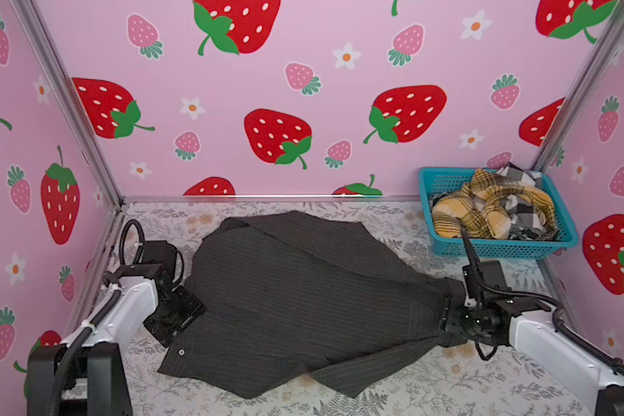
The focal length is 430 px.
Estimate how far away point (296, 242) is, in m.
1.116
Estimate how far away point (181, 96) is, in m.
1.030
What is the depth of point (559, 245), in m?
1.053
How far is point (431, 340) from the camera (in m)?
0.916
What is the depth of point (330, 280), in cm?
105.3
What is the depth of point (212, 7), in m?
0.874
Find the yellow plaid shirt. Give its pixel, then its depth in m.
(477, 208), 1.081 m
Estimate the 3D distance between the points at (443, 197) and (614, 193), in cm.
35.7
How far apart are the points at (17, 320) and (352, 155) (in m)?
0.864
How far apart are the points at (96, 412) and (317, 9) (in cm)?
82.2
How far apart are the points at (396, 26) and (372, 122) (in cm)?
24.2
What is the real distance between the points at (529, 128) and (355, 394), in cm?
79.4
